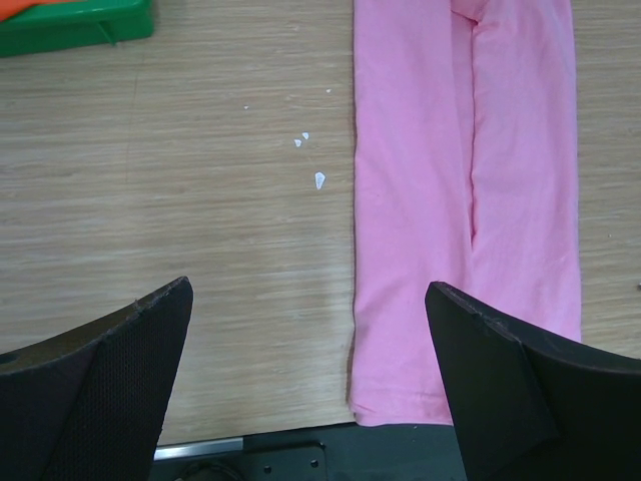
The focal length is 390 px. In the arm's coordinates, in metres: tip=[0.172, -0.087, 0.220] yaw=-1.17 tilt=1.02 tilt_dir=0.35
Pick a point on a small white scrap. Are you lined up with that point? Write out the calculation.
Small white scrap: at (318, 175)
Spot straight below the gripper: (295, 295)
Gap right in the image ~ 0.021 m
Gap up in the image ~ 0.113 m
Image right, in the arm's axes = (cos(yaw), sin(yaw)) = (cos(-1.17), sin(-1.17)) = (0.390, -0.921)
Image up, in the arm's axes = (-sin(yaw), cos(yaw)) = (0.921, 0.390)
Move = gap right * image right + gap up * image up = 0.021 * (0.390, -0.921) + 0.113 * (0.921, 0.390) = (0.112, 0.025) m
Target = tip + move = (0.172, -0.087) + (0.112, 0.025) = (0.284, -0.062) m
Distance to move = sqrt(0.112**2 + 0.025**2) = 0.115 m
Lined up (within 0.02 m)? 0.115 >= 0.02, so no
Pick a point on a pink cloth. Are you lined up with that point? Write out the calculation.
Pink cloth: at (466, 200)
Spot straight below the gripper: (295, 295)
Gap right in the image ~ 0.165 m
Gap up in the image ~ 0.092 m
Image right, in the arm's axes = (cos(yaw), sin(yaw)) = (cos(-1.17), sin(-1.17)) = (0.390, -0.921)
Image up, in the arm's axes = (-sin(yaw), cos(yaw)) = (0.921, 0.390)
Move = gap right * image right + gap up * image up = 0.165 * (0.390, -0.921) + 0.092 * (0.921, 0.390) = (0.149, -0.116) m
Target = tip + move = (0.172, -0.087) + (0.149, -0.116) = (0.321, -0.203) m
Distance to move = sqrt(0.149**2 + (-0.116)**2) = 0.189 m
Lined up (within 0.02 m)? 0.189 >= 0.02, so no
